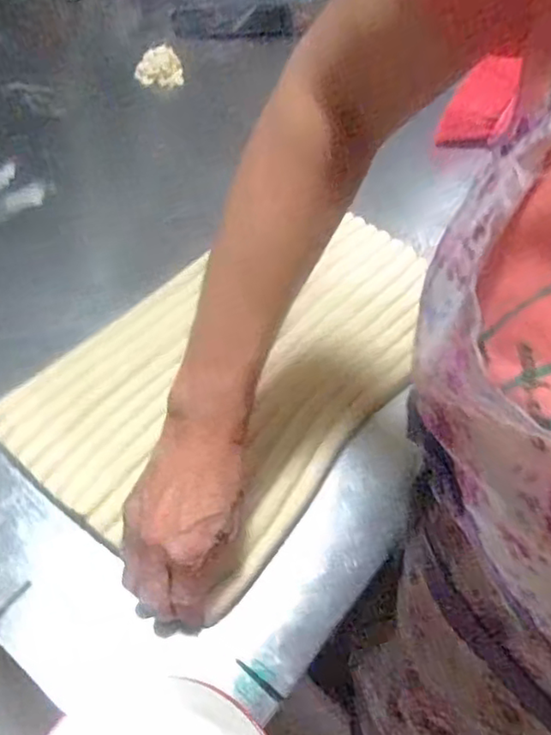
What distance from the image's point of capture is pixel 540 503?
229mm

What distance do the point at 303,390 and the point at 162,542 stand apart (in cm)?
22.1

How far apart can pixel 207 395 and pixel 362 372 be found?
0.696 ft

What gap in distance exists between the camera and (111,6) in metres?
0.96

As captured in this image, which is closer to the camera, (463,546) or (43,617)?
(463,546)

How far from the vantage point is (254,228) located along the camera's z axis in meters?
0.37

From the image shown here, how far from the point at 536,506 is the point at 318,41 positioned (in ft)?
0.85

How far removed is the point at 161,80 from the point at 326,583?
2.242 feet

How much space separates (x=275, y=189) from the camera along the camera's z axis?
0.36 meters

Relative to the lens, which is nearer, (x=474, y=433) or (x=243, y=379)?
(x=474, y=433)

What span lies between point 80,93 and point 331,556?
2.243 feet

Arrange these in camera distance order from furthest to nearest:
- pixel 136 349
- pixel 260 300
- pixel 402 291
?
pixel 402 291
pixel 136 349
pixel 260 300

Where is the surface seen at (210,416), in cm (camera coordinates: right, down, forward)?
(-4.3, 3.3, 40.0)

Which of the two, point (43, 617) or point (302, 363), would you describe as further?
point (302, 363)

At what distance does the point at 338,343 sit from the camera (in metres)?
0.60

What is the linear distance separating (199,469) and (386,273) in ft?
1.13

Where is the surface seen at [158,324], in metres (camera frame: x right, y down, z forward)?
(-0.110, -0.037, 0.578)

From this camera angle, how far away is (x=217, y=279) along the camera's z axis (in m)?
0.38

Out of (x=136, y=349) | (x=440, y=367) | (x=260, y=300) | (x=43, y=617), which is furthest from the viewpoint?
(x=136, y=349)

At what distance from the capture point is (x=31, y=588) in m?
0.44

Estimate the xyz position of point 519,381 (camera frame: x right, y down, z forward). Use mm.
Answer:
(86, 6, 238)

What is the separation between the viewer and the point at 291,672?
42.7cm

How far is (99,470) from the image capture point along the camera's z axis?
48.5 centimetres
